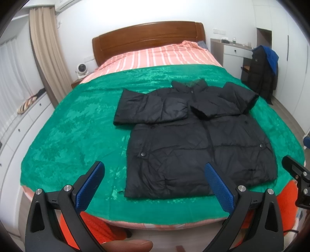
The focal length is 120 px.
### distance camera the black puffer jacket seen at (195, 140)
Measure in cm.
35.0

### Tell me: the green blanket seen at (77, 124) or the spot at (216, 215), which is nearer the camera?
spot at (216, 215)

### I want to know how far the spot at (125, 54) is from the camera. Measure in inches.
61.2

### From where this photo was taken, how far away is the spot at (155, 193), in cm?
27.6

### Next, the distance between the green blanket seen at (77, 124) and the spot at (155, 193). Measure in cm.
55.4

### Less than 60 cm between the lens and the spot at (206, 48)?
No.

